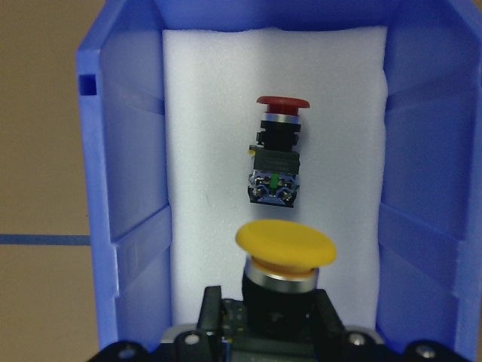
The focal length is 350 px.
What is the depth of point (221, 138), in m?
0.273
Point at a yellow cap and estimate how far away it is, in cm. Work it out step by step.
Pixel: (291, 246)
Edge pixels: (236, 240), (335, 254)
Apparent span = √((335 − 236)² + (254 − 240)²) = 100 px
True span ≈ 4.2 cm
Distance from the camera = focal length × true span ÷ apparent span = 350 × 4.2 ÷ 100 = 14.7 cm
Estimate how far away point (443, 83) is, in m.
0.197
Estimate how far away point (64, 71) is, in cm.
30.2
